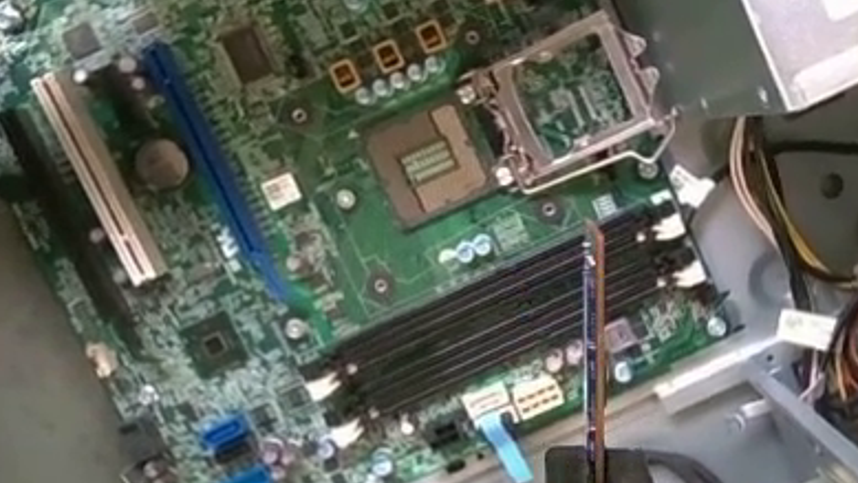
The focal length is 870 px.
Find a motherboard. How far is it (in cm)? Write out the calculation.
Pixel: (305, 162)
Edges: (69, 316), (641, 51)
Span in pixels = √((641 − 69)² + (316 − 51)²) = 630 px
Actual span ≈ 25.1 cm
Depth = focal length × actual span ÷ span in pixels = 870 × 25.1 ÷ 630 = 34.7 cm
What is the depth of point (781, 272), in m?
0.374
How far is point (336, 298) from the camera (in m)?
0.356
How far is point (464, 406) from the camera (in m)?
0.362
